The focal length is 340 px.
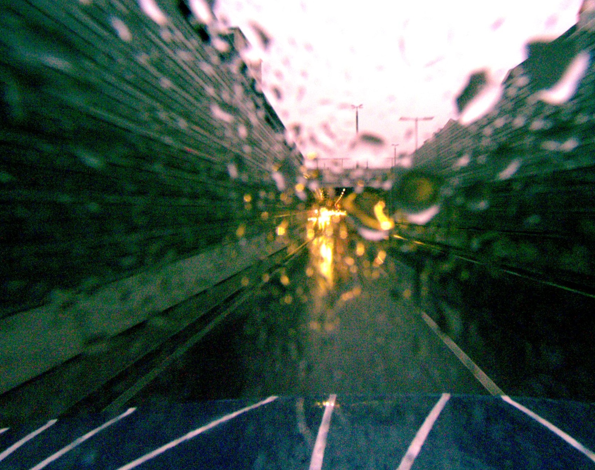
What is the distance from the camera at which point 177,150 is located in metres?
6.28

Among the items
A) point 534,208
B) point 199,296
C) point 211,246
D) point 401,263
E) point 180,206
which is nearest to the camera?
point 180,206

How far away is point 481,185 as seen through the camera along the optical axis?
12.0 metres

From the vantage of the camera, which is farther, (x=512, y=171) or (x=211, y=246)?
(x=512, y=171)

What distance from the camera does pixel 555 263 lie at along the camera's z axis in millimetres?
7600

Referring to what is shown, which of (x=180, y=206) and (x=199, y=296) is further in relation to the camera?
(x=199, y=296)

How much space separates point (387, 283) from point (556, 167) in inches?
202

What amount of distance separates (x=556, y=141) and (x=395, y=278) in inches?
211

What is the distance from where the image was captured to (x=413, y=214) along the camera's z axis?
2332 cm

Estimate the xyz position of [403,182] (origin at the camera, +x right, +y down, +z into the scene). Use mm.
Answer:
(8834, -4381, 26969)

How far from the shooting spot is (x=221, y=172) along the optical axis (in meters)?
8.55

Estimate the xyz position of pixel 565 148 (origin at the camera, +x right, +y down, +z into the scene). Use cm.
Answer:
(641, -206, 733)

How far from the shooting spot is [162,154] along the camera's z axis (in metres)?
5.78

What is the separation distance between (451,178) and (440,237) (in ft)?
10.3

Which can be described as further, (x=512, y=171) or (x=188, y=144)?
(x=512, y=171)

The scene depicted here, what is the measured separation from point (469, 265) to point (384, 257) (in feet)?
11.3

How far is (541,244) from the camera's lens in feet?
26.5

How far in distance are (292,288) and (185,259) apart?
9.80ft

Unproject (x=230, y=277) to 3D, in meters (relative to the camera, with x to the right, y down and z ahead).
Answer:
(-1.71, 1.09, 9.01)

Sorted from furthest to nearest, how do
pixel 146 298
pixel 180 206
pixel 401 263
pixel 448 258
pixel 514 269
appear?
1. pixel 448 258
2. pixel 401 263
3. pixel 514 269
4. pixel 180 206
5. pixel 146 298

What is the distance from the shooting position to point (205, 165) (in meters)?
7.50

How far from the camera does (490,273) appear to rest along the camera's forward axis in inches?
437

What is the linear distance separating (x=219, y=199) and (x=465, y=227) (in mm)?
10527
